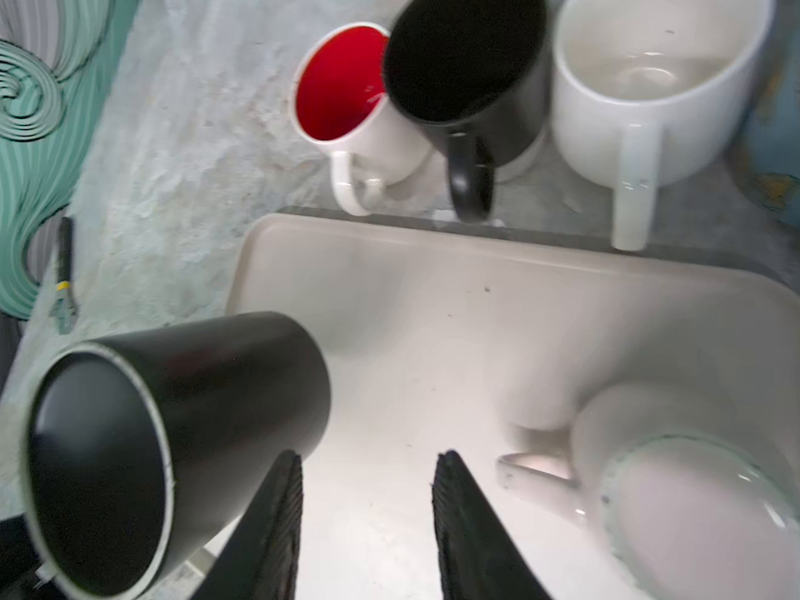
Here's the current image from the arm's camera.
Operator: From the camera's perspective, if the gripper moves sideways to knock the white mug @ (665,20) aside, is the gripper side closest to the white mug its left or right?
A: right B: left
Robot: A
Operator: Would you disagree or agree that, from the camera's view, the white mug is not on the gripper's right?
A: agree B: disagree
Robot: B
